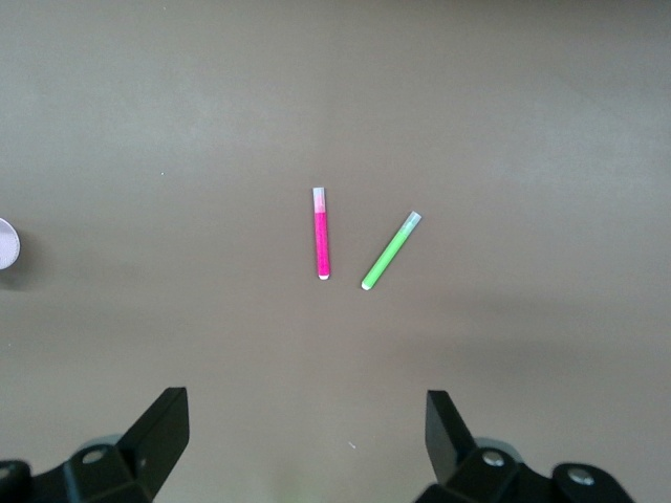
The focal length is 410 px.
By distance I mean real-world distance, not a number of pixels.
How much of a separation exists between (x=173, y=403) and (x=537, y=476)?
0.113m

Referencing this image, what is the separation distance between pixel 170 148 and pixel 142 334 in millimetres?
288

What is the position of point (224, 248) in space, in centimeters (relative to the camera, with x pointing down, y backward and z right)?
(-0.6, -59.9, -16.7)

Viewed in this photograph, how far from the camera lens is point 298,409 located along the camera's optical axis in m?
0.639

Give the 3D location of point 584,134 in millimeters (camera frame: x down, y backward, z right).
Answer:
(-166, -563, 345)

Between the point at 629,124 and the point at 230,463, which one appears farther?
the point at 230,463

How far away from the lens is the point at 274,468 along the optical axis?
2.159 feet

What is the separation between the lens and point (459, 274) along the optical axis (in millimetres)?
599

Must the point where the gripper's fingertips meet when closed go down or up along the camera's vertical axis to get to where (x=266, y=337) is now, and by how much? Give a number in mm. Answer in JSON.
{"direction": "down", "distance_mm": 70}

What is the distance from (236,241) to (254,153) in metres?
0.130

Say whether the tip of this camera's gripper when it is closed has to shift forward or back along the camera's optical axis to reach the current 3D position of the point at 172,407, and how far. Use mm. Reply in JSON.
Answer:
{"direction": "back", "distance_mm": 28}

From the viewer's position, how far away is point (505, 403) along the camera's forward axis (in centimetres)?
63.0

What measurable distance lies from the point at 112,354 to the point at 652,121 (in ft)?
2.835

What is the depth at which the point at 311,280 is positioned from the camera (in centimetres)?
60.5

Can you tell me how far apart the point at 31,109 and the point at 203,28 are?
0.273 metres

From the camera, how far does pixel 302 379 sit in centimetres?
63.1

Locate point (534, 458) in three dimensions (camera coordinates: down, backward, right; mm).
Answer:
(330, -645, 315)

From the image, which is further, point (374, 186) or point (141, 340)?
point (141, 340)

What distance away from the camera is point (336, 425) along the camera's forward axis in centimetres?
64.3

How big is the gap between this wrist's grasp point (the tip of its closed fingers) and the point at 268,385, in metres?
0.502

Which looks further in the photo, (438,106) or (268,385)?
(268,385)

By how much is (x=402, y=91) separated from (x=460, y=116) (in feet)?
0.292

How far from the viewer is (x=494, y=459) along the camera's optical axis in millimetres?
103

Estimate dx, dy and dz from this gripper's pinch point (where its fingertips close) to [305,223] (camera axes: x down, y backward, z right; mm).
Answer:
(-102, -427, -36)

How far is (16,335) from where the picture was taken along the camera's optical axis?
628 millimetres
